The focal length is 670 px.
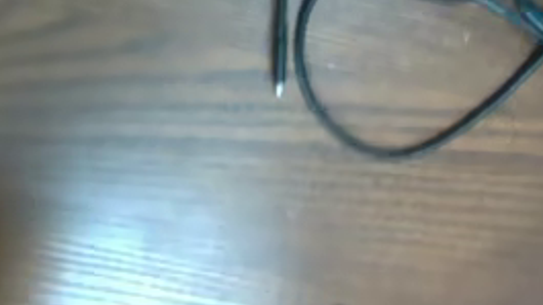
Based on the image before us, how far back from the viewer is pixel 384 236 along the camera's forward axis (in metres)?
0.385

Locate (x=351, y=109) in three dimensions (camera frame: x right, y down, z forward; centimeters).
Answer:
(4.0, -2.3, 35.6)

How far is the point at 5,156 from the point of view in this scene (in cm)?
33.4

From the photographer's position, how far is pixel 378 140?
0.365m

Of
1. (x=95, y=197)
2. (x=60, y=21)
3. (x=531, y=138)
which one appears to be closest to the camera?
(x=60, y=21)

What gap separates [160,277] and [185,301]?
0.021 meters

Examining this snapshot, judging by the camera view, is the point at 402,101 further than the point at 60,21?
Yes

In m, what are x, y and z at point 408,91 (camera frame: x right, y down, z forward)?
(0.069, -0.032, 0.358)

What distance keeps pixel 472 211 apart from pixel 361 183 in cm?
6.5

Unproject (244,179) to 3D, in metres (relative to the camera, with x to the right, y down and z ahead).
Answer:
(-0.016, 0.014, 0.360)

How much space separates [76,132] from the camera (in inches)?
13.22

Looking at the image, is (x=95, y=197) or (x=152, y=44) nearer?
(x=152, y=44)

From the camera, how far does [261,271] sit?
381mm

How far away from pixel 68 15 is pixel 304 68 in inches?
4.78

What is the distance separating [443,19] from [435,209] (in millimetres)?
105

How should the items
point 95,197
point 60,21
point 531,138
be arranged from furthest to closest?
point 531,138 > point 95,197 > point 60,21

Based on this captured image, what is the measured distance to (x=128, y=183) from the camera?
35.0 cm

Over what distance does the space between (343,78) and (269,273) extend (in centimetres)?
11.7

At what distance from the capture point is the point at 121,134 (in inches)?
13.38

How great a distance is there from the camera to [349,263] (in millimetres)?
388

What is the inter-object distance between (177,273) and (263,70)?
0.406 feet

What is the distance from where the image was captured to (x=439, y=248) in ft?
1.291
